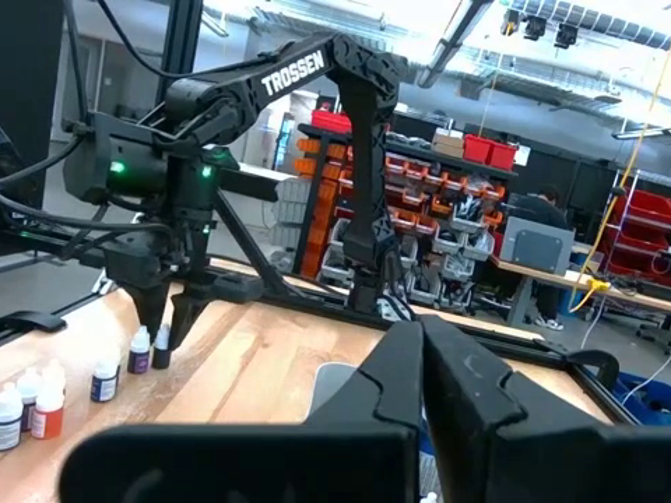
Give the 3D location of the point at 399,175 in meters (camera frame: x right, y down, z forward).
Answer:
(0.325, -0.385, 2.272)

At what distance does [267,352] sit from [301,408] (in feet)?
0.407

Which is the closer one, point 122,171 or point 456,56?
point 122,171

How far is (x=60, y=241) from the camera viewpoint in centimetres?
77.9

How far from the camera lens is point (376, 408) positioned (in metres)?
0.061

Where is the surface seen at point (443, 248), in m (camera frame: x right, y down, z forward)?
(0.543, -0.017, 2.219)

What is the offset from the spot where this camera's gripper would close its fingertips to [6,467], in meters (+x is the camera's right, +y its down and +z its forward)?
(-0.248, 0.131, 0.224)

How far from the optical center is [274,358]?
1.867 feet

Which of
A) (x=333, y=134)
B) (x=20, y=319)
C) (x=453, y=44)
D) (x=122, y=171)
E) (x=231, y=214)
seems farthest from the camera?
(x=453, y=44)

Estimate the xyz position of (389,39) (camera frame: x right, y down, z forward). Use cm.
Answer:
(55.6, -216.2, 457.9)

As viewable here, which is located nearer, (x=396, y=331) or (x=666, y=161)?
(x=396, y=331)

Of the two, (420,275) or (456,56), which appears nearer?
(420,275)

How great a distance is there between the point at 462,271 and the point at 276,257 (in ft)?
4.189

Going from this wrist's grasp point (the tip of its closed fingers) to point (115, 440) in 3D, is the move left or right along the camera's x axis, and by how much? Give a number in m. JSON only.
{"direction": "left", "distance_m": 0.037}

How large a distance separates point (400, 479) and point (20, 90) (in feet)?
10.088

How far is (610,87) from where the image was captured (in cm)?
423.7

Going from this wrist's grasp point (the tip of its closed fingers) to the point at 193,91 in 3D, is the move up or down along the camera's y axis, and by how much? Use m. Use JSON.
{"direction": "up", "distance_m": 0.168}

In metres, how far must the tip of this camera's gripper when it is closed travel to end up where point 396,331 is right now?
0.018

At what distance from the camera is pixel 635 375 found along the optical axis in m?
2.565

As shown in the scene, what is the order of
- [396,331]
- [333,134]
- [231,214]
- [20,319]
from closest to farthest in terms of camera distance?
[396,331], [20,319], [231,214], [333,134]

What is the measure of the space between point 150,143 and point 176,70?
323 mm

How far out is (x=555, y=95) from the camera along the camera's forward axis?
174.42 inches

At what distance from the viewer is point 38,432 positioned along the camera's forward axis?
361mm

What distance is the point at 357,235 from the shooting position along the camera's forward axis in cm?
71.2

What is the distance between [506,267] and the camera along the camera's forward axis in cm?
218.3

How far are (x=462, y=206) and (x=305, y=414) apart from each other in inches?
75.06

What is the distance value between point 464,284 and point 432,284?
165mm
